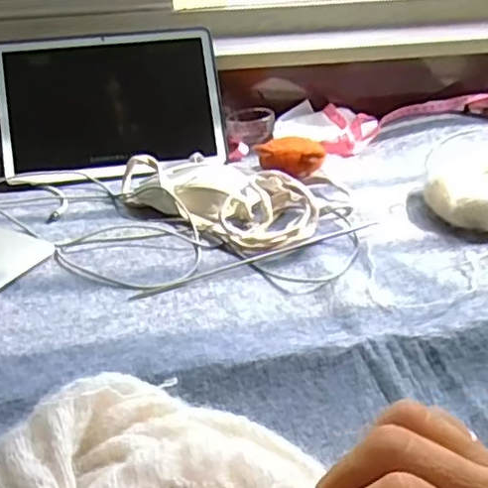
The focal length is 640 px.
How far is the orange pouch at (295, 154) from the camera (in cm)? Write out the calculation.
Edge pixels: (255, 146), (322, 164)
True size ≈ 7.0 cm
Size in the image = √((322 − 255)² + (164 − 146)²) = 69 px
Depth = focal length × true size / size in the image = 640 × 7.0 / 69 = 64.9 cm
